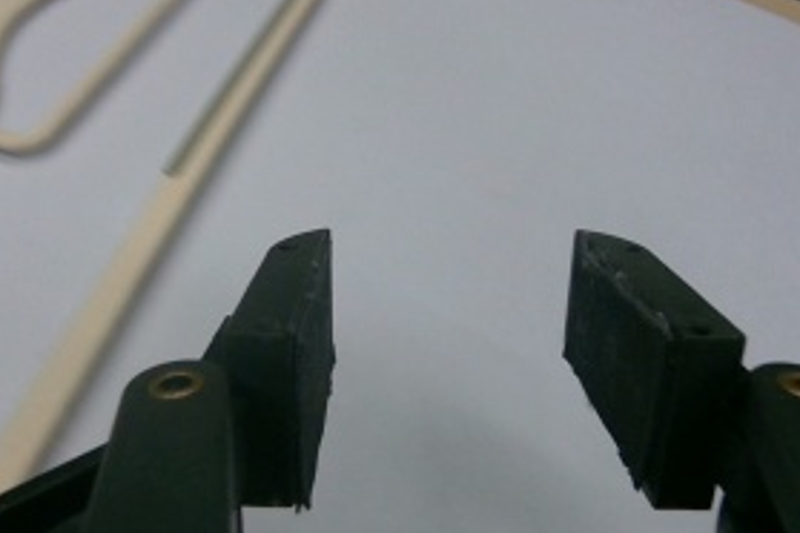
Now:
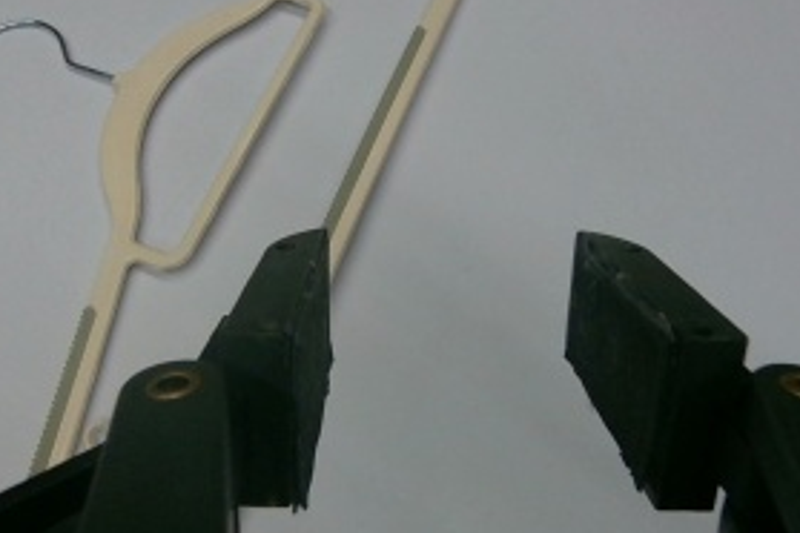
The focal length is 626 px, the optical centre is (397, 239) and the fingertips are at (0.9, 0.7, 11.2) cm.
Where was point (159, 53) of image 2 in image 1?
out of view
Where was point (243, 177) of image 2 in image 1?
[116, 79]
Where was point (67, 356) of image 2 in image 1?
out of view
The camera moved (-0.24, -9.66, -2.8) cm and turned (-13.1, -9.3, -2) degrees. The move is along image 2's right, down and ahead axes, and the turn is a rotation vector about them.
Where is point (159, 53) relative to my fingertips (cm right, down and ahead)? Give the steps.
Match in image 1: out of view, so can't triangulate
Depth ≈ 29.7 cm
Right of the camera = (x - centre x) × depth / focal length = (159 - 397) × 29.7 / 626 = -11.3 cm
Down from the camera = (y - centre y) × depth / focal length = (53 - 239) × 29.7 / 626 = -8.8 cm
From the fingertips = (right, down, depth) - fingertips = (-11.3, -8.8, 29.7) - (0.9, 0.7, 11.2) = (-12.2, -9.5, 18.5) cm
Between the fingers? no
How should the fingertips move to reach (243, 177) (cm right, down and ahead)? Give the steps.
Match in image 1: (116, 79)
Lens distortion: small
Without the rotation = (116, 79) rotated by (13.1, 9.3, 2) degrees = (220, -80)
Parallax in y = -80 - 177 = -257 px
Pixels from centre = -80 - 239 = -319 px
Depth = (focal length × move down - pixels from centre × move ahead) / parallax = (626 × (-9.66) - (-319) × (-2.8)) / (-257) = (-6047.16 - 893.2) / (-257) = -6940.36 / (-257) = 27.0 cm
Right of the camera = (x - centre x) × depth / focal length = (243 - 397) × 27.0 / 626 = -6.6 cm
Down from the camera = (y - centre y) × depth / focal length = (177 - 239) × 27.0 / 626 = -2.7 cm
From the fingertips = (right, down, depth) - fingertips = (-6.6, -2.7, 27.0) - (0.9, 0.7, 11.2) = (-7.5, -3.4, 15.8) cm
Between the fingers? no
